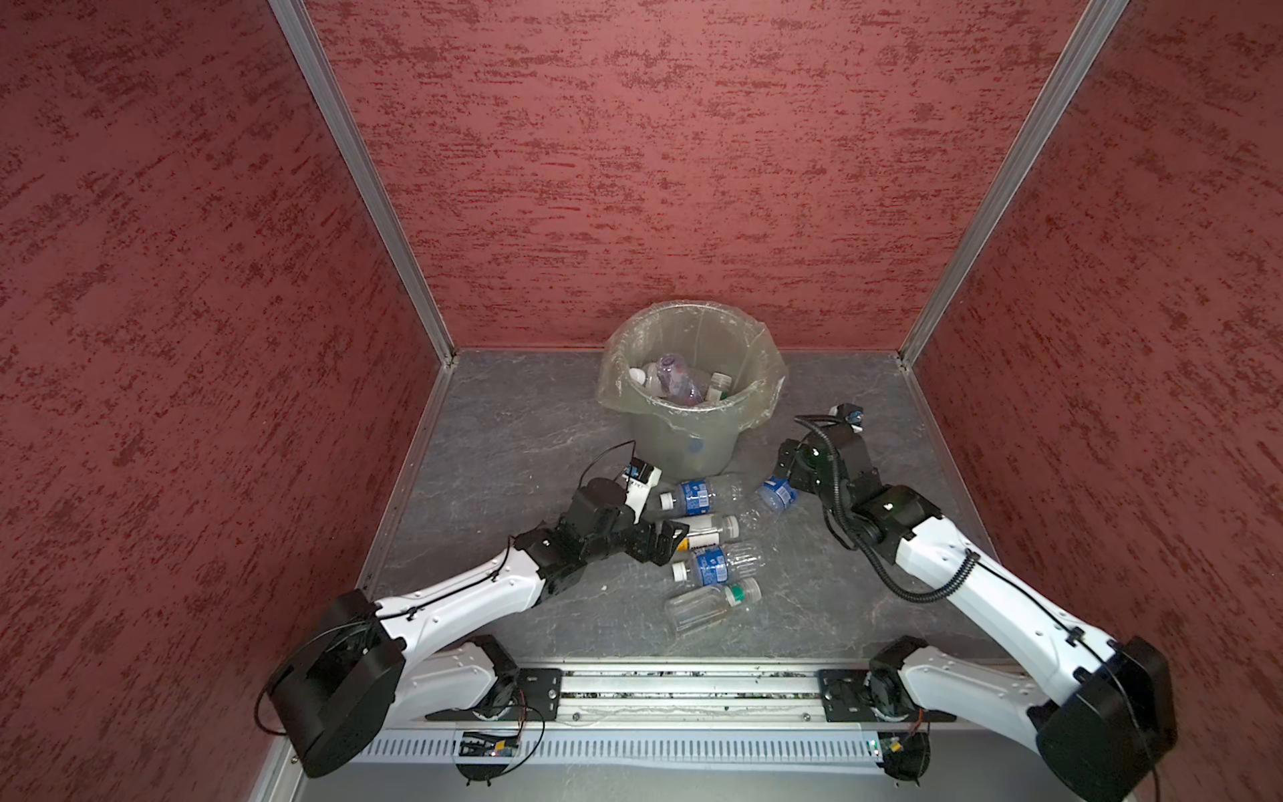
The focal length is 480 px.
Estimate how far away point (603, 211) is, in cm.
96.8
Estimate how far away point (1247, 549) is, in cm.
55.1
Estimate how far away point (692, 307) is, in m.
0.93
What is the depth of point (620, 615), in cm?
83.8
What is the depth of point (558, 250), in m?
1.04
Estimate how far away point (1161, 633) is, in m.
0.65
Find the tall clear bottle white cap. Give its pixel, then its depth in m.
(675, 379), 0.913 m
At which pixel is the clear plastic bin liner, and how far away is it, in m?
(690, 360), 1.016 m
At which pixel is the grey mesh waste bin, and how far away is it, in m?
(695, 375), 1.000 m
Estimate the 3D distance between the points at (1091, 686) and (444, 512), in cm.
96.4
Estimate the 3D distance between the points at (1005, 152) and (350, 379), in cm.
127.1
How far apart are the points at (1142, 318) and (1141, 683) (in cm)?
51.8
